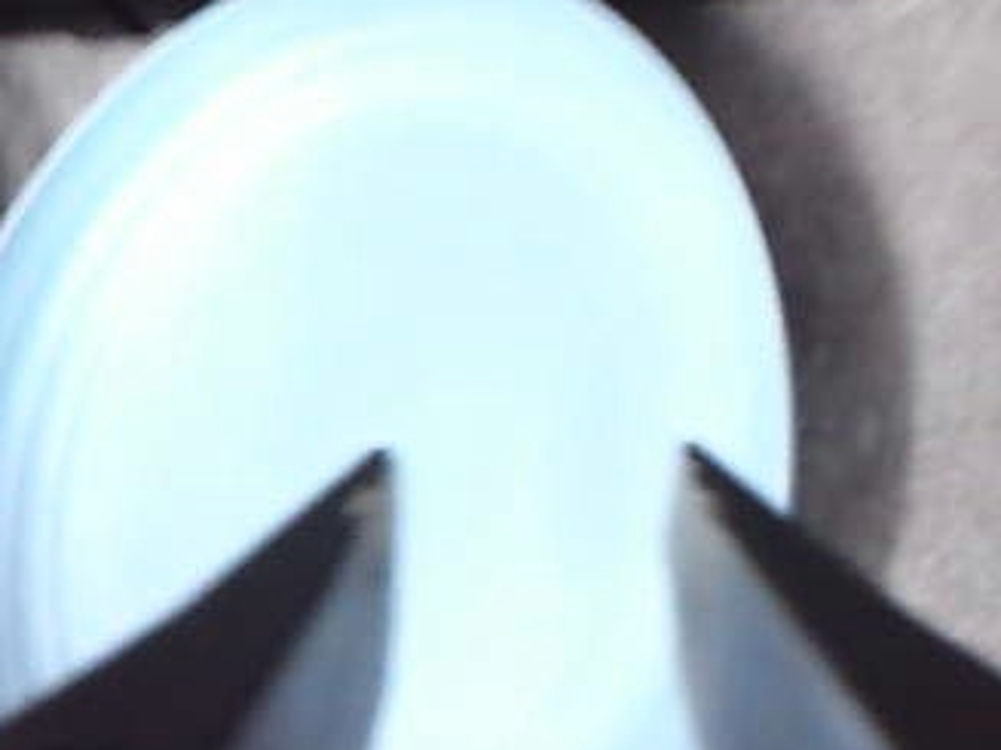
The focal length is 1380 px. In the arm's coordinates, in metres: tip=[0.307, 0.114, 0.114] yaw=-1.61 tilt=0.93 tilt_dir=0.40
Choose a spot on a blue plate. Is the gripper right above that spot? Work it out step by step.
Blue plate: pixel (393, 375)
Going straight down, the gripper lands at: (859, 633)
Gap right in the image ≈ -0.090 m
Gap up in the image ≈ 0.056 m
Image right, in the arm's axes = (cos(yaw), sin(yaw)) = (cos(-1.61), sin(-1.61)) = (-0.039, -0.999)
Image up, in the arm's axes = (-sin(yaw), cos(yaw)) = (0.999, -0.039)
Move = gap right · image right + gap up · image up = -0.090 · (-0.039, -0.999) + 0.056 · (0.999, -0.039) = (0.059, 0.088) m
Target = tip + move = (0.307, 0.114) + (0.059, 0.088) = (0.366, 0.202) m
Distance to move = √(0.059² + 0.088²) = 0.106 m
Lined up (within 0.02 m)? 0.106 ≥ 0.02, so no
